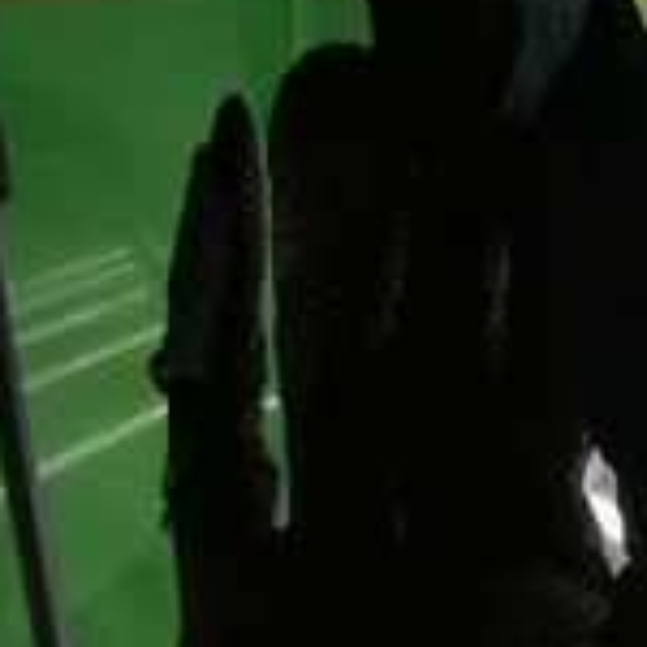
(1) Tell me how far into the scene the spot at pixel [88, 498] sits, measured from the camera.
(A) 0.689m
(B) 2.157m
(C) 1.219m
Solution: C
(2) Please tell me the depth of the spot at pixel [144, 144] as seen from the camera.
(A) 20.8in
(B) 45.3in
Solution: B
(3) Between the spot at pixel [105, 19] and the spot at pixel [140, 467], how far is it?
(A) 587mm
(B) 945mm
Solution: A
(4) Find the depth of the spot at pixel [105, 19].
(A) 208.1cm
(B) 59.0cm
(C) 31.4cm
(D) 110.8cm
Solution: D
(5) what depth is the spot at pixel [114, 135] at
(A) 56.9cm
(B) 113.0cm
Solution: B
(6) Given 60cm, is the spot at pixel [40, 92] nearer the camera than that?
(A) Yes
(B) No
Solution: B
